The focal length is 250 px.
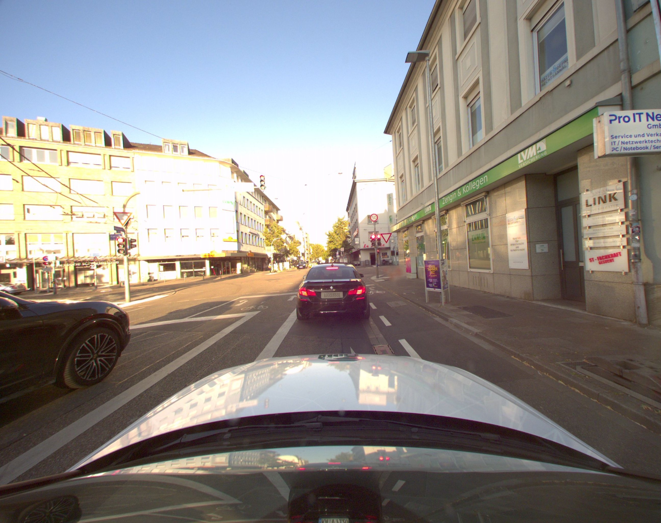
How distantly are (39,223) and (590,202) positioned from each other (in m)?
44.2

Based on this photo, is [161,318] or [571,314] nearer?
[571,314]

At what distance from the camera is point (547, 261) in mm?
6397

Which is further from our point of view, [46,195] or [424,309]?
[46,195]

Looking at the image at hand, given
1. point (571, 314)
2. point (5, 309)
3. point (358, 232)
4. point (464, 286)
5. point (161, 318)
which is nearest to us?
point (5, 309)

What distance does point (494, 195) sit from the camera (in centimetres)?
761

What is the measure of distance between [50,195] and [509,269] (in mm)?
43315

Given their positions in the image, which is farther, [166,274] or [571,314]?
[166,274]

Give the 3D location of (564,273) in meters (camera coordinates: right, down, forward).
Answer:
(5.79, 0.34, 6.24)

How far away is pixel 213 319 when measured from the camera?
6.92m

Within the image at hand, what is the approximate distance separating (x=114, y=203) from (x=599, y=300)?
41671 millimetres

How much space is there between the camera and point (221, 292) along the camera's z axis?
13.7 meters

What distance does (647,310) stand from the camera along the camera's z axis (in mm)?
3998

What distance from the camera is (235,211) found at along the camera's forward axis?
3711 cm

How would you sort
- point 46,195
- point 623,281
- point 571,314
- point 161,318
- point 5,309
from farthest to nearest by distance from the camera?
point 46,195 > point 161,318 > point 571,314 > point 623,281 > point 5,309

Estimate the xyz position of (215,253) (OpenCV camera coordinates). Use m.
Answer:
(-16.01, -0.82, 33.13)

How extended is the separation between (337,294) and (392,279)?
10.7 m

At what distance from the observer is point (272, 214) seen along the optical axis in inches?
2432

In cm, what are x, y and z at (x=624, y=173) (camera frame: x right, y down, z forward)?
(485, -143, 415)

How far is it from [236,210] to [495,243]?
122 ft

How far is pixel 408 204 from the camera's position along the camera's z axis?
53.2ft

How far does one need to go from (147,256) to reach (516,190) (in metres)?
38.0

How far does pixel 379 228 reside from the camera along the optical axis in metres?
46.9
